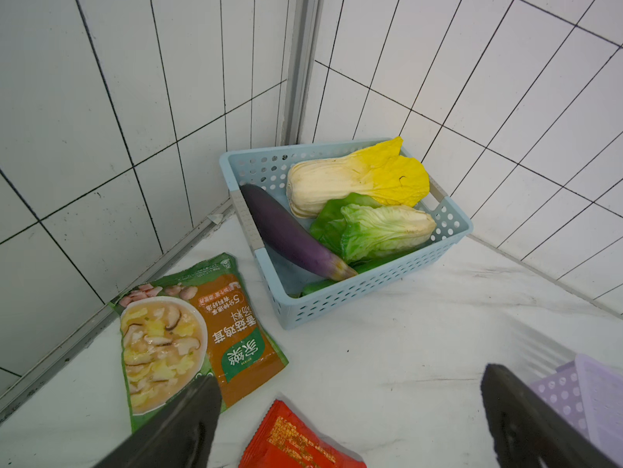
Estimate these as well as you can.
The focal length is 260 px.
[request] Is the surface at <48, 87> more in the foreground than the surface at <393, 272>?
A: No B: Yes
[reply] B
[request] quick q: the surface at <527, 68> farther from cam than the surface at <477, 192>?
A: Yes B: No
[reply] B
[request] quick q: the surface at <27, 256> under 12 centimeters from the cam?
A: Yes B: No
[reply] B
[request] is the camera less than 70 centimeters away from the surface at <409, 277>
A: No B: Yes
[reply] B
